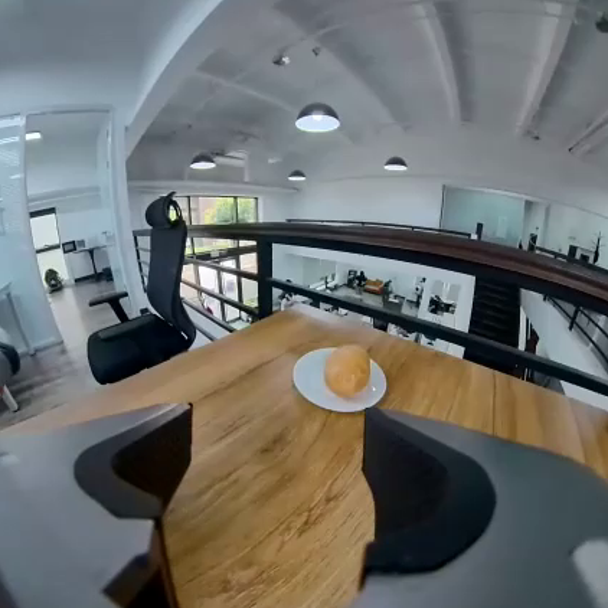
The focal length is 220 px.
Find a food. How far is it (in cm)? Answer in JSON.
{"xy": [349, 368], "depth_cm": 30.4}
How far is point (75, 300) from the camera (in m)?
3.11
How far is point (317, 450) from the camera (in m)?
0.24
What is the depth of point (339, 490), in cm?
18.6
